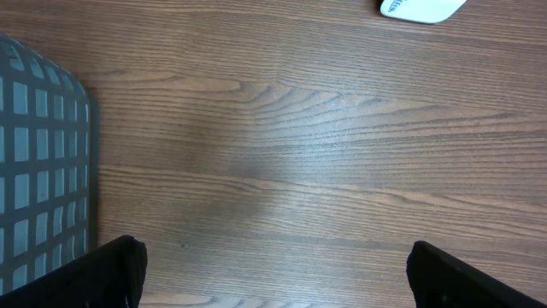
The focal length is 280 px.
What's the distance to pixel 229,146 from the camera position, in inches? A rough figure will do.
14 inches

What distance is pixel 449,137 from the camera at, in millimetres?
373 millimetres

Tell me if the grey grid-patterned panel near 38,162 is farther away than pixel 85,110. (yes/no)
no

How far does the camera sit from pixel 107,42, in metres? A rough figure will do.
0.35 metres

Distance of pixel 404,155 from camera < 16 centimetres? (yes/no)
no

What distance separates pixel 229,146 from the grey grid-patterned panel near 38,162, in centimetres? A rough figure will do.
19 centimetres

